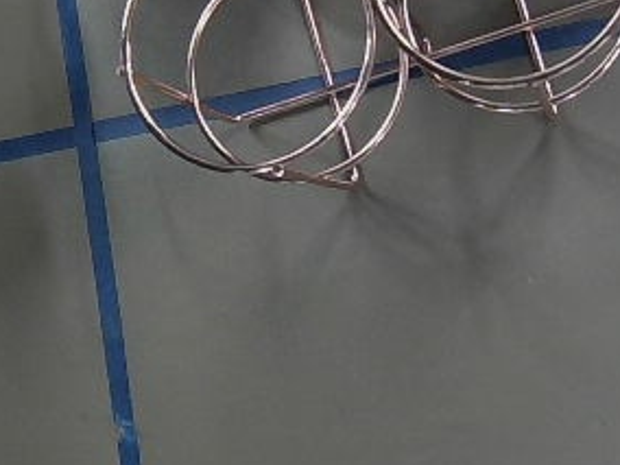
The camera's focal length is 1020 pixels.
From this vantage point, how far off is the point at (44, 236)? roughly 47.6 cm
For this photo, is the point at (29, 3) or the point at (518, 269) closer to the camera? the point at (518, 269)
How far is the point at (44, 236) from the point at (29, 3)? roughly 10.9 cm
Guess how far the point at (527, 180) is from the lens. roughly 41.5 cm
